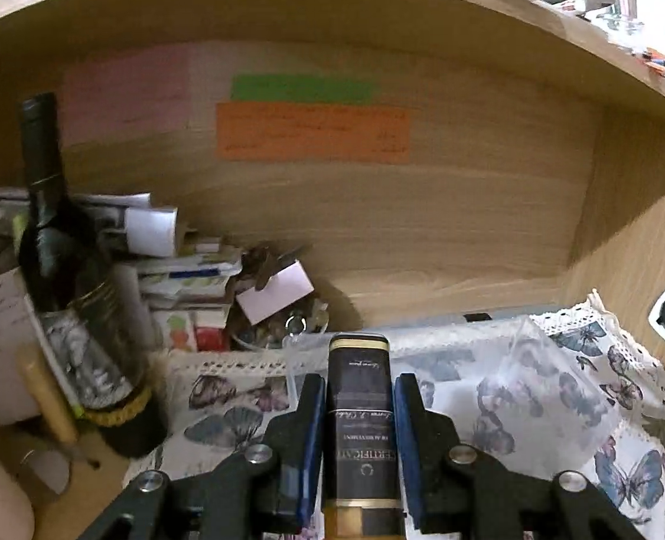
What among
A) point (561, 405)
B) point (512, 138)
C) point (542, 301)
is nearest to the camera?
point (561, 405)

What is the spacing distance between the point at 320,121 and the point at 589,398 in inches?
17.10

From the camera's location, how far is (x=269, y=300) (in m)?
0.352

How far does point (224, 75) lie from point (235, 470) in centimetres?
35.4

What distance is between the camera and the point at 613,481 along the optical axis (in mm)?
220

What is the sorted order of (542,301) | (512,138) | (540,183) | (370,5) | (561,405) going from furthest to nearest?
(542,301), (540,183), (512,138), (561,405), (370,5)

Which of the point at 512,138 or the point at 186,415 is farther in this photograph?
the point at 512,138

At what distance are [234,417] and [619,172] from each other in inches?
22.71

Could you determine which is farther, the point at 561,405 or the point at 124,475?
the point at 561,405

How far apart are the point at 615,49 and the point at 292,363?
33.9 centimetres

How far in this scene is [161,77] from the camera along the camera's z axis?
29.8 centimetres

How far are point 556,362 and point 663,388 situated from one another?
6.79 inches

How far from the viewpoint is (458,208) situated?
0.434 meters

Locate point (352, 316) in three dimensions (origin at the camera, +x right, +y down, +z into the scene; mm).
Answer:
(26, 61, 472)

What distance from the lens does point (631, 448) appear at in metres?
0.246

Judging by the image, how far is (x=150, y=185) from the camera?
1.137 feet

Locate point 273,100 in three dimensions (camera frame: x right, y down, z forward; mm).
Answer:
(-62, -173, 337)

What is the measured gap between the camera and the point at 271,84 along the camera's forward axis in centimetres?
32.9

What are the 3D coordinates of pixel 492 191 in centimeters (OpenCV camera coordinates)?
(20.6, -10.5, 43.2)

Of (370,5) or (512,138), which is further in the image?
(512,138)

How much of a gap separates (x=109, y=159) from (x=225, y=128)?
13.3cm

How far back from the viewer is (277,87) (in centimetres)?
33.1

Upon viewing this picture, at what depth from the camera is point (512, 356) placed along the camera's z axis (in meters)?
0.398
